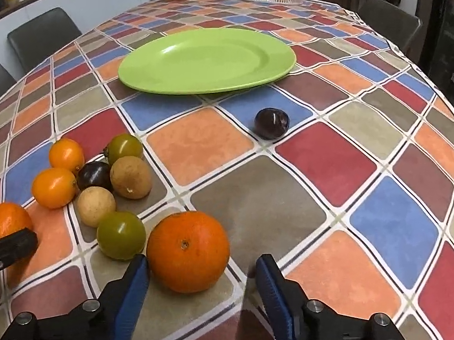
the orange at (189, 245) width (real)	1.5 in
